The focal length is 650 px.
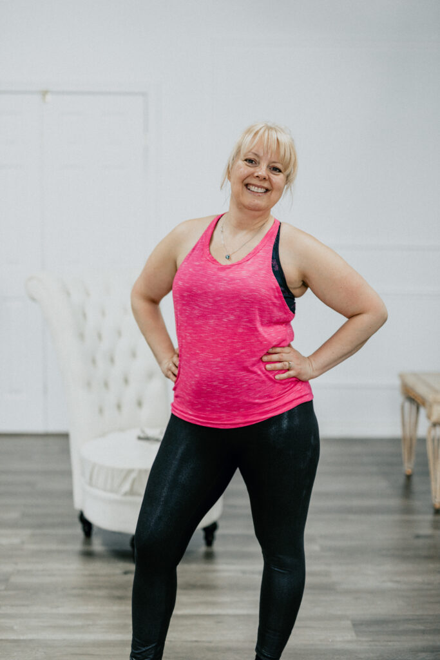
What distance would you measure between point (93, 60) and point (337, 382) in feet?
8.35

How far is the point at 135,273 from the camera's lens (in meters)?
2.96

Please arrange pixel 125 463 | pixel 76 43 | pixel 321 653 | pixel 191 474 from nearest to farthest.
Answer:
pixel 191 474, pixel 321 653, pixel 125 463, pixel 76 43

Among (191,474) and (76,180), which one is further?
(76,180)

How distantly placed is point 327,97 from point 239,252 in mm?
2968

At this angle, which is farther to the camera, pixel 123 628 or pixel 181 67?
pixel 181 67

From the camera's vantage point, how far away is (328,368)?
5.29ft

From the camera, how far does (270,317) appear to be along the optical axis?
1409 mm

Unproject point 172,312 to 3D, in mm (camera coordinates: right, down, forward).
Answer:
(-301, -109, 4156)

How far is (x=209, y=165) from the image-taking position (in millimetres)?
4117

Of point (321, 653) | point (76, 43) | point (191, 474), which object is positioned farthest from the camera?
point (76, 43)

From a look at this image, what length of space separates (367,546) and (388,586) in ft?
1.05

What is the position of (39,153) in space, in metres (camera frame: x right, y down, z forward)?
(-1.14, -1.11, 4.11)

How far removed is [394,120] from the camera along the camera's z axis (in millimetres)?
4090

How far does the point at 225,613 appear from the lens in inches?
82.6

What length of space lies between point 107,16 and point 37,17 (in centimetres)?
43

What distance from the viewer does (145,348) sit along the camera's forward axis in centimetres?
285

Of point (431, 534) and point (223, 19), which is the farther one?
point (223, 19)

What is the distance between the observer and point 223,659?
73.4 inches

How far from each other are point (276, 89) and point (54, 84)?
137cm

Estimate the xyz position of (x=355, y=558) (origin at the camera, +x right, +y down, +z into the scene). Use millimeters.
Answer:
(525, 882, 2510)

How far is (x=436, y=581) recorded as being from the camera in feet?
7.70

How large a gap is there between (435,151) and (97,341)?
2597mm
